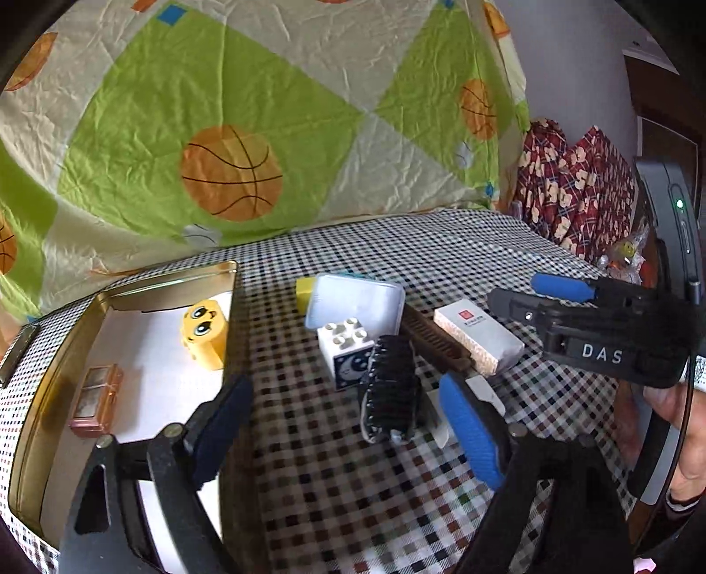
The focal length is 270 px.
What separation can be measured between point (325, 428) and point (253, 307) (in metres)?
0.17

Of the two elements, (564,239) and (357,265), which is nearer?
(357,265)

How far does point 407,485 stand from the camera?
4.98 inches

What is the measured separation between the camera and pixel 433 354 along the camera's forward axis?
202 mm

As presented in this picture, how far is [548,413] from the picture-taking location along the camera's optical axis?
150 millimetres

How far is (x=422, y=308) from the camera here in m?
0.27

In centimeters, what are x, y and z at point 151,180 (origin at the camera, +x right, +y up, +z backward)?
(-28.2, 17.6, -28.7)

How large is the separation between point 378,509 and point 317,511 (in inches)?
1.32

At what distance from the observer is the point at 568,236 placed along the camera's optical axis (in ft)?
2.02

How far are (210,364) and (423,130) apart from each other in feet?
1.72

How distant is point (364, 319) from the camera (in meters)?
0.22

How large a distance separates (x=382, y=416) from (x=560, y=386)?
170 mm

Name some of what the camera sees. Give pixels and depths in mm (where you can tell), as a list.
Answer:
- checked tablecloth (441,264): 352 mm
- rose-gold compact (95,399)
- small yellow block (305,291)
- clear lidded plastic box (357,304)
- yellow cartoon-face block (204,333): 188 mm

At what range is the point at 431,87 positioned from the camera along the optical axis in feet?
1.28

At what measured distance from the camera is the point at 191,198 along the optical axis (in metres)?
0.33

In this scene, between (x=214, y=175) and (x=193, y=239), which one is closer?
(x=214, y=175)

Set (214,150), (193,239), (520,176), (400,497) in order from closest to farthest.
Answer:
(400,497), (214,150), (193,239), (520,176)

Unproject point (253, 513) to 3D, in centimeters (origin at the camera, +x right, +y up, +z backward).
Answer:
(-4.8, -11.0, -10.3)
